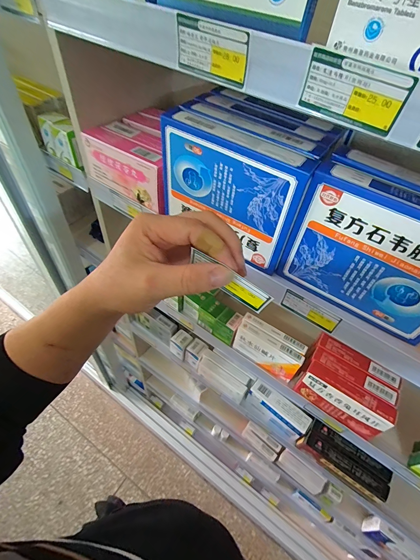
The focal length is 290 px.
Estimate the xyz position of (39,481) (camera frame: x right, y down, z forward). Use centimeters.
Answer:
(-67.8, 80.2, 116.8)

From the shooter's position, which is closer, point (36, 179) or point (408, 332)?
point (408, 332)

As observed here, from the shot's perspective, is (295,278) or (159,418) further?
(159,418)

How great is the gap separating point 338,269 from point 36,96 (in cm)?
54.6

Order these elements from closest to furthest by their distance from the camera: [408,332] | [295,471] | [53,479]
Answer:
[408,332] < [295,471] < [53,479]

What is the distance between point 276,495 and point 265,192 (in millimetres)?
1276

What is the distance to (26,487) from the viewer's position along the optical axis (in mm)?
1146

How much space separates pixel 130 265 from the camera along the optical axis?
224 millimetres

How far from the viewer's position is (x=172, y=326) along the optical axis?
733 mm

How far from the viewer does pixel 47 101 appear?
51.4cm

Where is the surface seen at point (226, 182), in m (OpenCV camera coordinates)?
(0.018, -0.109, 0.329)

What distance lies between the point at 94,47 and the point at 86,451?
1408 mm

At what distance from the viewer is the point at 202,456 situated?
129.8 centimetres

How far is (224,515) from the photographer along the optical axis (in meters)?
1.183

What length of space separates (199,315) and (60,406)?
3.836ft

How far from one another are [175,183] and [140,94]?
229mm

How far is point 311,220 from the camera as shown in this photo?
1.002 ft

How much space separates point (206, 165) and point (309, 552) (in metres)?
1.450

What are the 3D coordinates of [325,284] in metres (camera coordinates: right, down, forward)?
(0.136, 0.005, 0.344)

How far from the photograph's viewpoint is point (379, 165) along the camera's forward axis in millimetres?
286

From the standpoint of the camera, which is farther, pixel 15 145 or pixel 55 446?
pixel 55 446

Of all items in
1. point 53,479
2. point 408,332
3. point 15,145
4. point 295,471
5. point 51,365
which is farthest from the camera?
point 53,479

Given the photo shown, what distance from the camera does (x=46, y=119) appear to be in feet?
1.544
